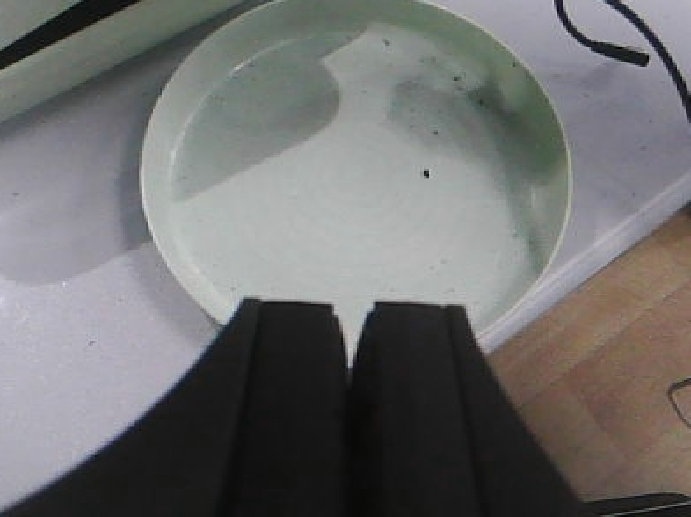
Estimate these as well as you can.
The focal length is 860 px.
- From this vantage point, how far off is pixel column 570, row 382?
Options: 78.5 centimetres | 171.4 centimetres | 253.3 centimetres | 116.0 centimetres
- 116.0 centimetres
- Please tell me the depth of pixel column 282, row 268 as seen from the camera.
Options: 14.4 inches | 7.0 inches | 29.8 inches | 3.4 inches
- 14.4 inches
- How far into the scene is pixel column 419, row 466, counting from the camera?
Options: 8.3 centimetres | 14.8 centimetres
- 8.3 centimetres
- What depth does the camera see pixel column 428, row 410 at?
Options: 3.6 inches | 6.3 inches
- 3.6 inches
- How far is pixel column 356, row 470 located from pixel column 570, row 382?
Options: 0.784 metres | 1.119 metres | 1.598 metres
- 1.119 metres
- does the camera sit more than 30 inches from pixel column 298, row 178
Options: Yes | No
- No
